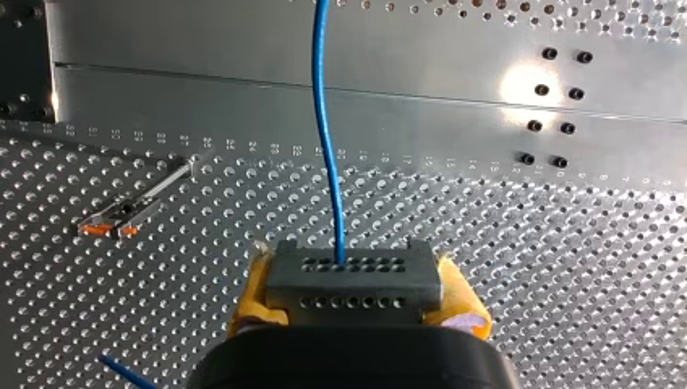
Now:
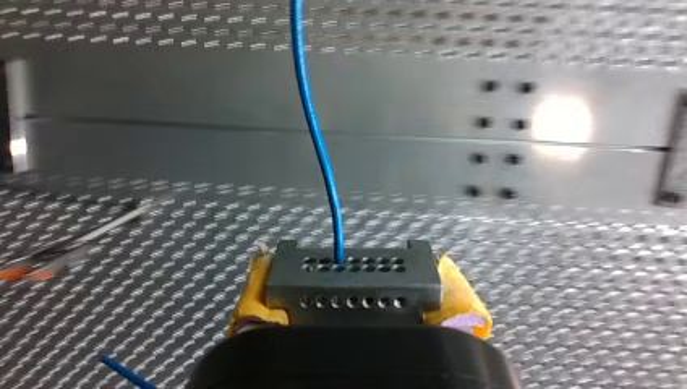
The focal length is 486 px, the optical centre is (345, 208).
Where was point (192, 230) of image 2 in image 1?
[244, 189]
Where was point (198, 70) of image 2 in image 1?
[260, 23]
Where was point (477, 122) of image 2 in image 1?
[538, 90]
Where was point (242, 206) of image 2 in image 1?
[296, 165]
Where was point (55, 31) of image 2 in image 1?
out of view
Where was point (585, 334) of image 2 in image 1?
[617, 298]
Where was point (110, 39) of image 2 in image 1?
out of view
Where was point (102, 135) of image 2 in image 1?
[154, 87]
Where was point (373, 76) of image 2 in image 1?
[439, 39]
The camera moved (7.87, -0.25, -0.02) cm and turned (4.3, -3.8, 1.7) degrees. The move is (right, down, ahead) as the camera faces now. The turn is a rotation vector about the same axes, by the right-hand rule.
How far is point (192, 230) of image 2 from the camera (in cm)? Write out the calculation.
Same point in image 1: (244, 189)
Lens distortion: small
Without the rotation = (244, 189) rotated by (-4.3, 3.8, -1.7) degrees = (277, 228)
Disparity in x = 277 − 192 = 85 px
Pixels from centre = 277 − 345 = -68 px
Depth = (focal length × move right − pixels from centre × move ahead) ÷ disparity = (486 × 7.87 − (-68) × (-0.02)) ÷ 85 = (3824.82 − 1.36) ÷ 85 = 3823.46 ÷ 85 = 45.0 cm
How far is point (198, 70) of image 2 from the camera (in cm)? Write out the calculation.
Same point in image 1: (260, 23)
Lens distortion: small
Without the rotation = (260, 23) rotated by (-4.3, 3.8, -1.7) degrees = (290, 67)
Disparity in x = 290 − 198 = 92 px
Pixels from centre = 290 − 345 = -55 px
Depth = (focal length × move right − pixels from centre × move ahead) ÷ disparity = (486 × 7.87 − (-55) × (-0.02)) ÷ 92 = (3824.82 − 1.1) ÷ 92 = 3823.72 ÷ 92 = 41.6 cm
